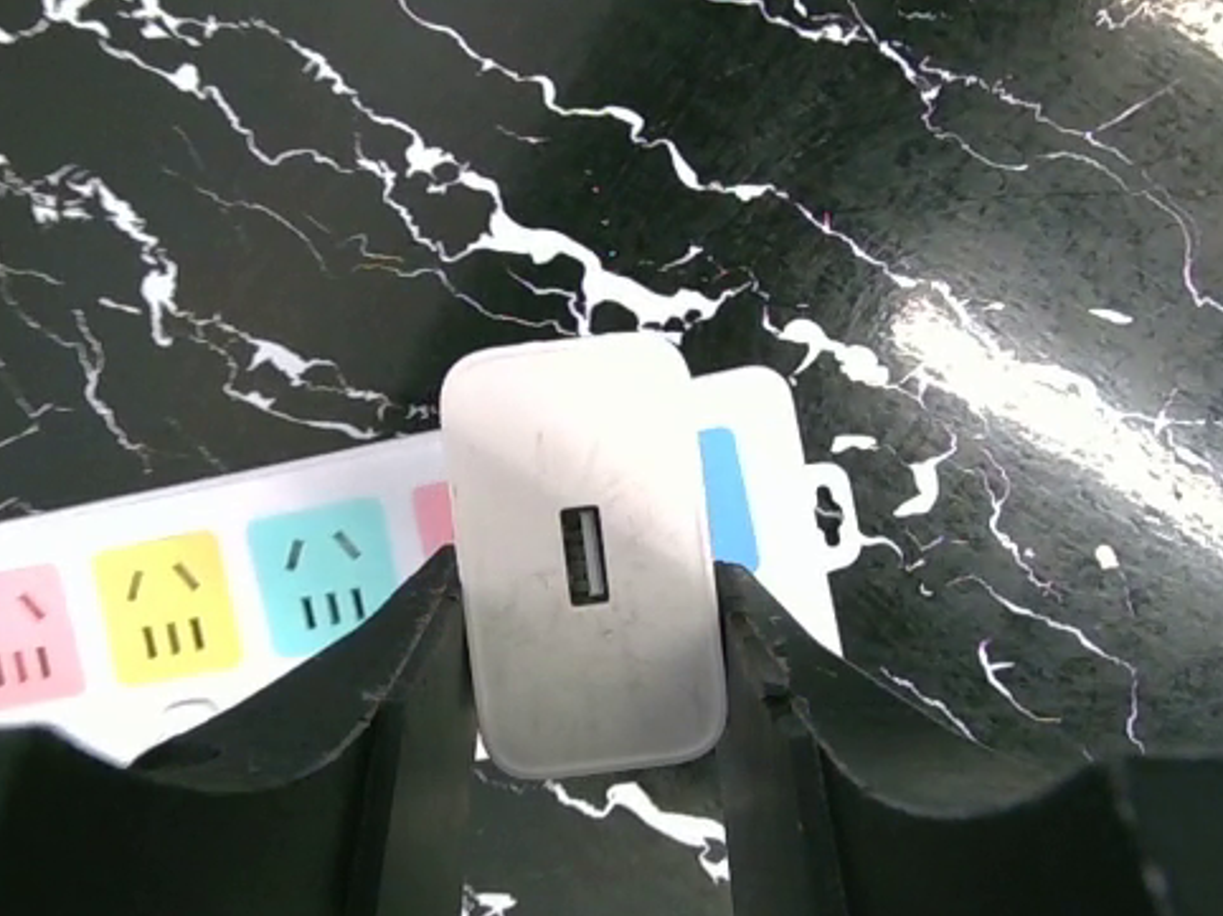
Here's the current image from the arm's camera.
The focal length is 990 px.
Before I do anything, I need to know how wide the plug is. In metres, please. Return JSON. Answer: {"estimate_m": 0.031}
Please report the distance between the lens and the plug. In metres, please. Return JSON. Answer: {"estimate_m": 0.121}
